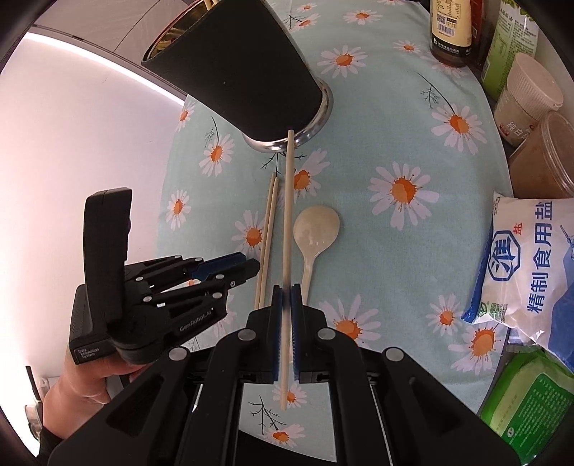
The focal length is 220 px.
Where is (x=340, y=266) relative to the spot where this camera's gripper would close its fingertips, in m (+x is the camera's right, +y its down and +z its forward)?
(0.048, -0.012, 0.060)

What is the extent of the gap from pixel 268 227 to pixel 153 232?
1430mm

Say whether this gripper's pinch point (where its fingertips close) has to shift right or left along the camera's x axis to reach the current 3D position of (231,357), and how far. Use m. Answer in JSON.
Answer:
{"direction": "left", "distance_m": 0.019}

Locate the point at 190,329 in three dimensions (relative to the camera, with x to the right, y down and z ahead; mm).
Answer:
(-61, 59, 124)

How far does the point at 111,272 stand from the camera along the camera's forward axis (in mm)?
95

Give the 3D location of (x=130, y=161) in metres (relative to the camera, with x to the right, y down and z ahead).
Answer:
(-0.998, -0.500, 1.110)

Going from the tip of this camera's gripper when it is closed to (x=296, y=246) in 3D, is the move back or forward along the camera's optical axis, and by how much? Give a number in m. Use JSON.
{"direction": "forward", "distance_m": 0.079}

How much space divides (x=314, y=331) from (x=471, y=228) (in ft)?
0.532

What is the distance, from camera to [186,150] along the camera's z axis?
1.017 ft

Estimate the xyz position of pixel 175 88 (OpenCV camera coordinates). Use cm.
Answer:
(-80.3, -109.8, 119.3)

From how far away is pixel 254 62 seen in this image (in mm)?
119

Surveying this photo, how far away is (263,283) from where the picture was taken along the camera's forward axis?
0.713 ft

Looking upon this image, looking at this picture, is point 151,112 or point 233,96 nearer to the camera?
point 233,96

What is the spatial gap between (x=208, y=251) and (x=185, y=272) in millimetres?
69

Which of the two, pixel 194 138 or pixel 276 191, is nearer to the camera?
pixel 276 191

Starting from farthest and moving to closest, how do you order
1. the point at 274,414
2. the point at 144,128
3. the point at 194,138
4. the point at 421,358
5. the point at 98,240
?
the point at 144,128
the point at 194,138
the point at 274,414
the point at 421,358
the point at 98,240

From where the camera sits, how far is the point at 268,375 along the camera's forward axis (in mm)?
63

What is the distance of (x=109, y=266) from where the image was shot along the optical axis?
9.4cm

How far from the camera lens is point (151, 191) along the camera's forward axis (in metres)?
1.293

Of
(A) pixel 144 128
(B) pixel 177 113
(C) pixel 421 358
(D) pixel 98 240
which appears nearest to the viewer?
(D) pixel 98 240

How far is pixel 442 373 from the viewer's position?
5.17 inches

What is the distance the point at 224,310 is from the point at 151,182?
4.926 ft

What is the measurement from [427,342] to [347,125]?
21.9cm

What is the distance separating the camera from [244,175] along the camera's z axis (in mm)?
247

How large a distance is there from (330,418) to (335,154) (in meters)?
0.275

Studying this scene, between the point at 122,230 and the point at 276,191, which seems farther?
the point at 276,191

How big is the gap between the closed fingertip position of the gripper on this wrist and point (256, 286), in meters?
0.102
